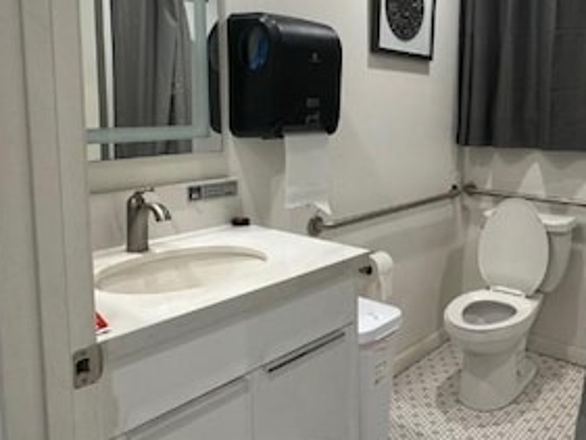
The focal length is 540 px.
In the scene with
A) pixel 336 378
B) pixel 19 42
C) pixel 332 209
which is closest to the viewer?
pixel 19 42

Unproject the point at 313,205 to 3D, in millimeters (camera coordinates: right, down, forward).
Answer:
(91, -60, 1938)

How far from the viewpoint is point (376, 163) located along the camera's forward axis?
2.26 m

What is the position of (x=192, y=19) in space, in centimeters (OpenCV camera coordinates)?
(-28, -59, 162)

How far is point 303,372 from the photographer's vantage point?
1.34 meters

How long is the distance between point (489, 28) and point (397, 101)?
2.27ft

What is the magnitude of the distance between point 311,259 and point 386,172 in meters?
1.06

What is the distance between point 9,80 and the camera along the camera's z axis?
0.75 metres

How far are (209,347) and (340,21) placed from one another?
4.49 ft

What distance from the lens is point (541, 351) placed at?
2.65 meters

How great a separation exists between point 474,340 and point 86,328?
5.19 ft

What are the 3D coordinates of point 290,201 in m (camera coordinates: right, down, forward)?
(0.01, -0.07, 1.85)

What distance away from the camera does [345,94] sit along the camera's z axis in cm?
208

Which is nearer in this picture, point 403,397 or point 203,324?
point 203,324

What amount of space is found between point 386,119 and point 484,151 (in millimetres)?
720

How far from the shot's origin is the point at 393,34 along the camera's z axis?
219cm

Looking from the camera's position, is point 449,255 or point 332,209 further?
point 449,255

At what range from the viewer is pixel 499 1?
2.42m

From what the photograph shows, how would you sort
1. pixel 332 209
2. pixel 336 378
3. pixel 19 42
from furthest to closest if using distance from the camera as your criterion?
1. pixel 332 209
2. pixel 336 378
3. pixel 19 42

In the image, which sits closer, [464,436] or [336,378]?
[336,378]

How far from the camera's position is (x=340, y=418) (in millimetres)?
1464

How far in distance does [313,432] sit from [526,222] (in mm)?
1488

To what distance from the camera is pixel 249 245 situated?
61.1 inches
